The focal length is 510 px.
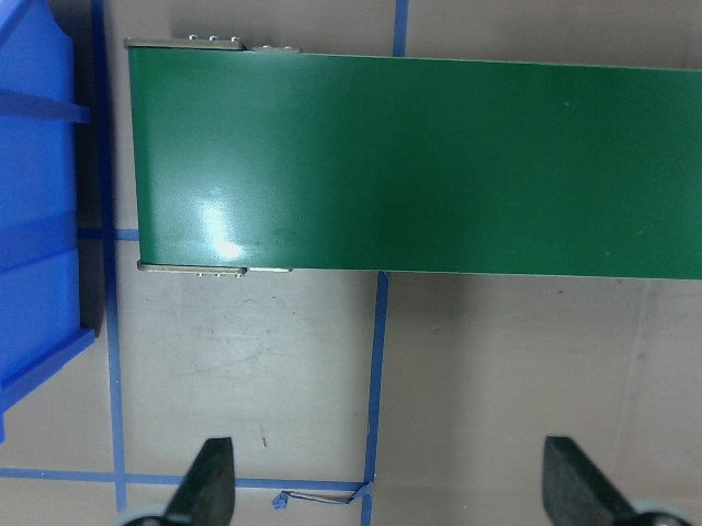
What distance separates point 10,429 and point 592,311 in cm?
55.4

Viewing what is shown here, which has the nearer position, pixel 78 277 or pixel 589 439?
pixel 78 277

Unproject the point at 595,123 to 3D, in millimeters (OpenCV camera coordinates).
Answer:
(171, -101, 361)

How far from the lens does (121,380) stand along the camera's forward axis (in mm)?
470

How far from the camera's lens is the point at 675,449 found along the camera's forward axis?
1.629ft

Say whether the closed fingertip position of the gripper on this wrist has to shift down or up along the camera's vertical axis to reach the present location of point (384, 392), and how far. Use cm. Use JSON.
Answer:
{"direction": "down", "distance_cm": 6.3}

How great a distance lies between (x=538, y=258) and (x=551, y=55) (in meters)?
0.169

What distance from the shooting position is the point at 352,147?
0.361 m

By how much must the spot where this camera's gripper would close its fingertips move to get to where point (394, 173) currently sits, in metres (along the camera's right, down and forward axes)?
(0.017, -0.123, 0.205)

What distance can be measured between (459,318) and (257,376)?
19.3 centimetres

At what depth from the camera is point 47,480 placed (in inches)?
19.31

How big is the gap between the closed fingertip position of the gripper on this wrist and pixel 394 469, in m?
0.365

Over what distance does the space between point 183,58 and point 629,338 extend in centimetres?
44.2

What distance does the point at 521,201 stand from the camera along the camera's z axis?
1.220 feet

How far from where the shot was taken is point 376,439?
488 millimetres

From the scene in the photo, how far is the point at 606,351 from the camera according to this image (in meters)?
0.473

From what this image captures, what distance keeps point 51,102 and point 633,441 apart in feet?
1.905

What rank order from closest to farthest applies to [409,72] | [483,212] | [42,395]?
[409,72] → [483,212] → [42,395]

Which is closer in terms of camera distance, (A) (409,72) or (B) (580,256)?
(A) (409,72)

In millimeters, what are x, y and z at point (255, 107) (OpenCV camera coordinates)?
(-68, -109, 352)

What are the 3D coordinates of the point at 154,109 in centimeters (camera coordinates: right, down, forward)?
(-13.8, -10.8, 35.1)

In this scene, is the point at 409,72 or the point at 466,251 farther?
the point at 466,251

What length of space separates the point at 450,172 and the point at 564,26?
0.164 meters

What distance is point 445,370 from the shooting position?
1.555ft

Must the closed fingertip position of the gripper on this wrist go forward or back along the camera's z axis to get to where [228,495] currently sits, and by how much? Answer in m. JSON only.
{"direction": "back", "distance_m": 0.019}

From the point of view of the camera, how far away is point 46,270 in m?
0.388

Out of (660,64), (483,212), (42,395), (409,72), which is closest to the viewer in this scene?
(409,72)
